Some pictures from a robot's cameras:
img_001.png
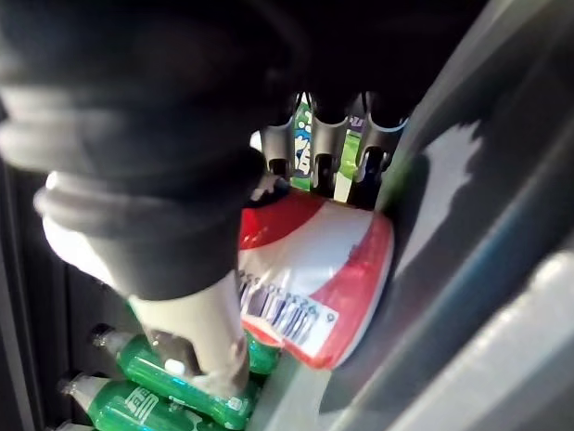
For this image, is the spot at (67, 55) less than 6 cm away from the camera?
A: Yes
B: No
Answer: A
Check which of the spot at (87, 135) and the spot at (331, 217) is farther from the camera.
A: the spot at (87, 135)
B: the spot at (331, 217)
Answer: B
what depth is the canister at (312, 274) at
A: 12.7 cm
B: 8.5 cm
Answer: B
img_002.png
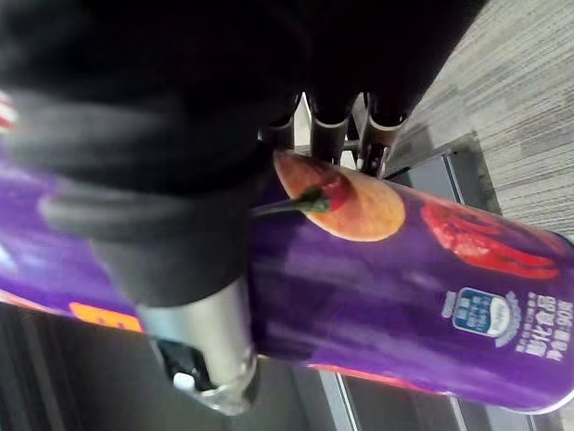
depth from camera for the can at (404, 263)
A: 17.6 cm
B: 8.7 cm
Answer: B
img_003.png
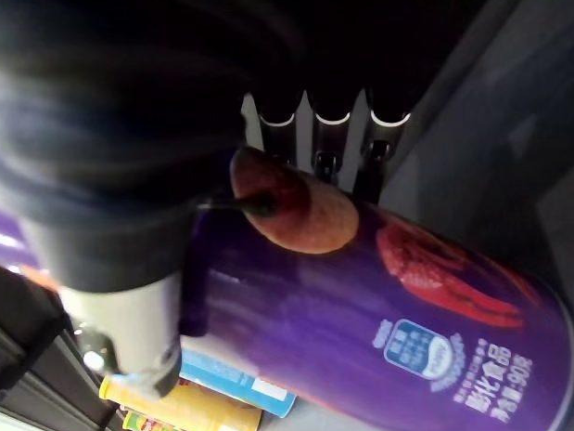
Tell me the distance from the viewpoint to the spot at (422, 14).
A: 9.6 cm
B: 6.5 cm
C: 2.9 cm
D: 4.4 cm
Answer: B
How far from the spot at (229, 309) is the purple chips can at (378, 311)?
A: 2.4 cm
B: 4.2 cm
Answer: B
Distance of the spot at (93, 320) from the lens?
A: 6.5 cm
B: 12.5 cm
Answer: A
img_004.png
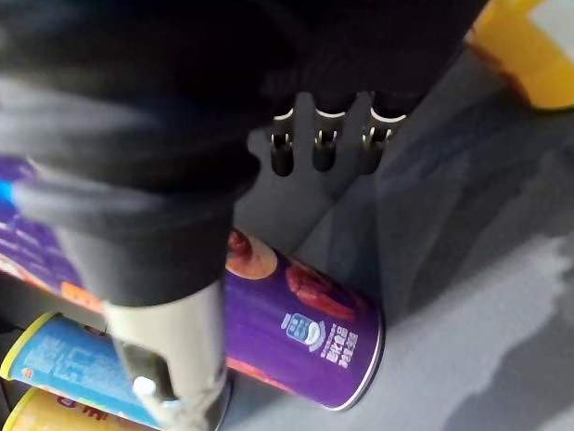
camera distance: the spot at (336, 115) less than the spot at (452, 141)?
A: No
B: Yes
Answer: B
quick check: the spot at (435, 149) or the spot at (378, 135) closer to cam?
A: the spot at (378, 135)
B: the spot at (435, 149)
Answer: A
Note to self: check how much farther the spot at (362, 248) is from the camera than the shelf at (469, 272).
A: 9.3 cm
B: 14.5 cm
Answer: A
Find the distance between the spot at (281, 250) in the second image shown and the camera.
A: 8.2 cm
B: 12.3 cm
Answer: A
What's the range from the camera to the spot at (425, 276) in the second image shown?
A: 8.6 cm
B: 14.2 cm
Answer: A
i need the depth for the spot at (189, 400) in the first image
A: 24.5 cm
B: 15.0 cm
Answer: A
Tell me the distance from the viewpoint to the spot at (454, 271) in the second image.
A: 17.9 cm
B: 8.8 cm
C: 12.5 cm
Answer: B
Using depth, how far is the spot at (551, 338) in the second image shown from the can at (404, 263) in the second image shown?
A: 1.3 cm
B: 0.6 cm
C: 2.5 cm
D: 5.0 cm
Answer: D
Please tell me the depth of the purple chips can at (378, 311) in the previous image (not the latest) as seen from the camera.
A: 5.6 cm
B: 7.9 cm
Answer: B
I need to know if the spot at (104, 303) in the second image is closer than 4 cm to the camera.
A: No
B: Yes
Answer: A
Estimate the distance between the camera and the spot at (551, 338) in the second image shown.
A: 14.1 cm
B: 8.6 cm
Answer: B
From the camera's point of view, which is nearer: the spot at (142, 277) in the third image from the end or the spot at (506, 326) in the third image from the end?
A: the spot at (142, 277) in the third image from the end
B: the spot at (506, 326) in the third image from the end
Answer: A
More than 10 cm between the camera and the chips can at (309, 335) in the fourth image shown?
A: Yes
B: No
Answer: A
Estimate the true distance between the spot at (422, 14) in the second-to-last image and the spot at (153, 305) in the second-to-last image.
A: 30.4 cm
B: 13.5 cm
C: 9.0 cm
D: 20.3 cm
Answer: C
